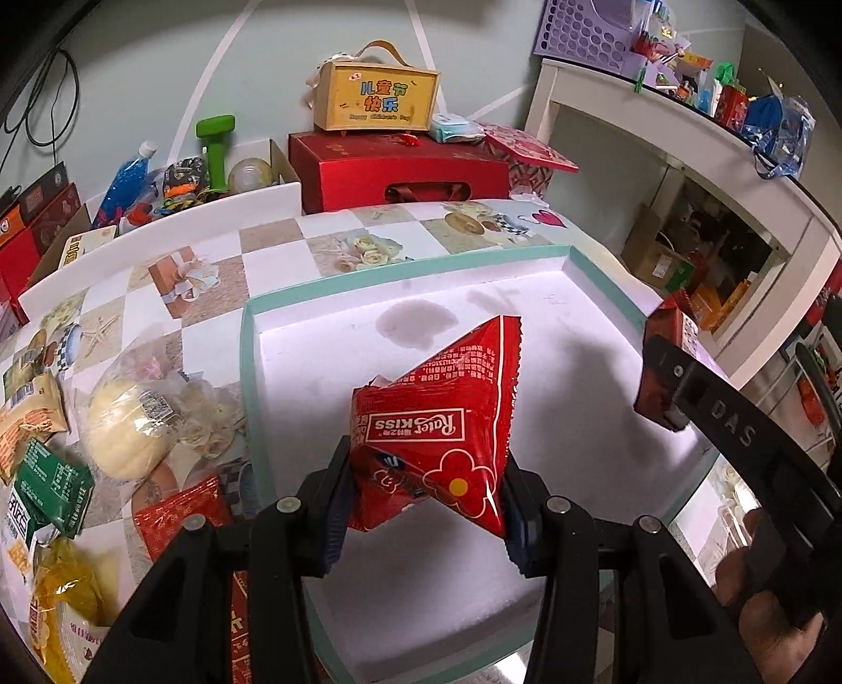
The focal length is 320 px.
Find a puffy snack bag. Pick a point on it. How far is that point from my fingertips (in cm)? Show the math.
Where the fingertips would meet: at (418, 446), depth: about 13.1 cm
Puffy snack bag: at (431, 431), depth: about 8.7 cm
Forward = object depth - fingertip depth = 8.7 - 13.1 = -4.4 cm
Right of the fingertips: about 0.4 cm
Down from the fingertips: about -1.6 cm
Straight-line distance = sqrt(forward^2 + right^2 + down^2) = sqrt((-4.4)^2 + 0.4^2 + (-1.6)^2) = 4.7 cm
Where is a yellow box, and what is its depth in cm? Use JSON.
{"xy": [358, 96], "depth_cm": 39.4}
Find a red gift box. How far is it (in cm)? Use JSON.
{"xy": [355, 169], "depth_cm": 36.3}
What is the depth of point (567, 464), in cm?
16.9
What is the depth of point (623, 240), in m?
1.392
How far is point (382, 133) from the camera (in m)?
0.480
